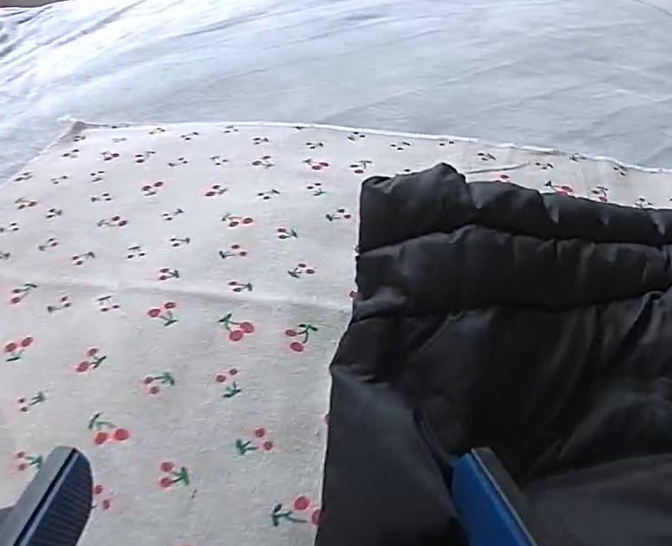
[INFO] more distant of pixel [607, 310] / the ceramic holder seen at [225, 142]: Ceramic holder not found
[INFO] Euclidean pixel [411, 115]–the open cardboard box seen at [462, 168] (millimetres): Not found
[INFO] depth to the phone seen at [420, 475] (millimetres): Not in this picture
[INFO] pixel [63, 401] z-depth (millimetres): 198
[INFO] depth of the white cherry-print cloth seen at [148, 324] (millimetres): 235
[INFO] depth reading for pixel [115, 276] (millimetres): 262
